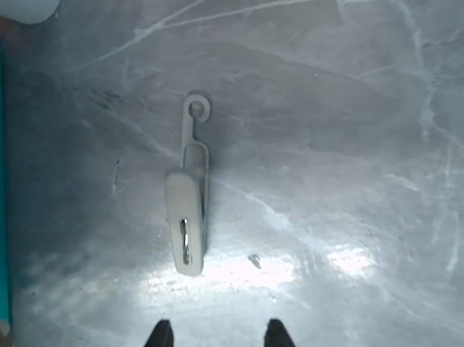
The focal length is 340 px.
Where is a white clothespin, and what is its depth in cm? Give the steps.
Location: (191, 207)
Edge pixels: (183, 274), (189, 94)
Size in the image = √((189 - 183)² + (274 - 94)²) = 180 px
Actual size ≈ 8.0 cm
Distance from the camera = focal length × actual size / size in the image = 340 × 8.0 / 180 = 15.1 cm
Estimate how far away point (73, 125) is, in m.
0.170
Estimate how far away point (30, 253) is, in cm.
18.4
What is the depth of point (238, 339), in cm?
17.7
